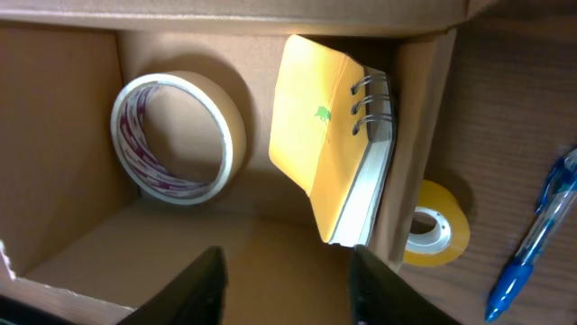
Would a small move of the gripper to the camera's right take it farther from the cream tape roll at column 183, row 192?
yes
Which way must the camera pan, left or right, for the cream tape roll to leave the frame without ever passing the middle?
right
